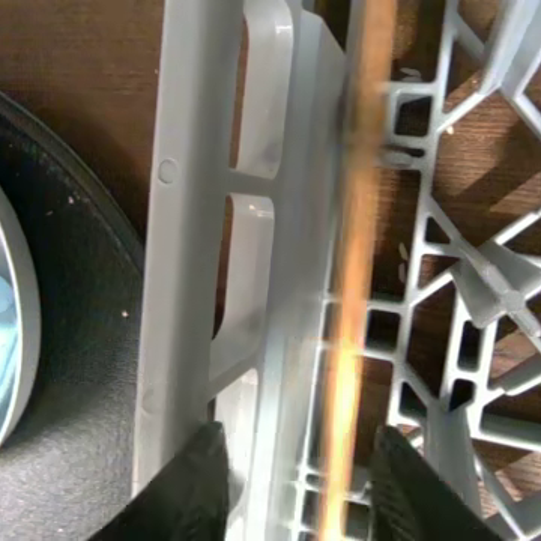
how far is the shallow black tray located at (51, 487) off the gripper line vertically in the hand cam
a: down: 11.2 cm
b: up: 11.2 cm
a
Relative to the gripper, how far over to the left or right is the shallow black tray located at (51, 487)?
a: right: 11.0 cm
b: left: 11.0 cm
b
